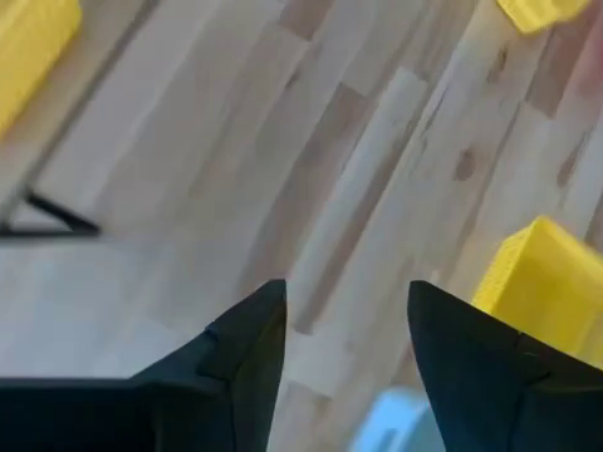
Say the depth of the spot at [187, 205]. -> Roughly 0.367m.
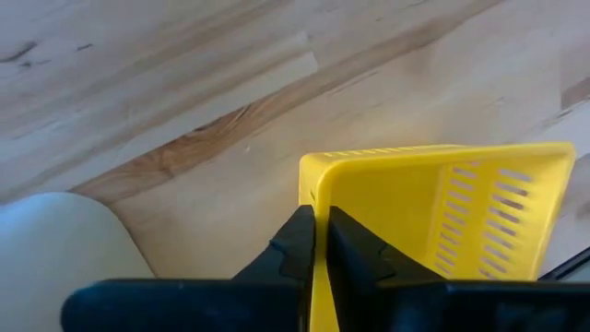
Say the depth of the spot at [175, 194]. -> Roughly 0.139m.
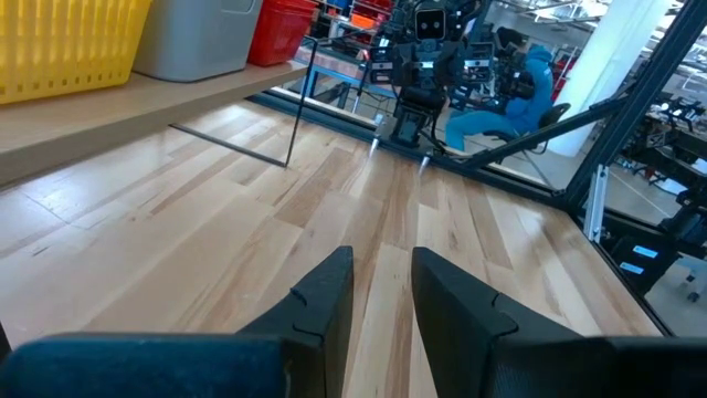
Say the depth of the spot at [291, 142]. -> Roughly 0.574m.
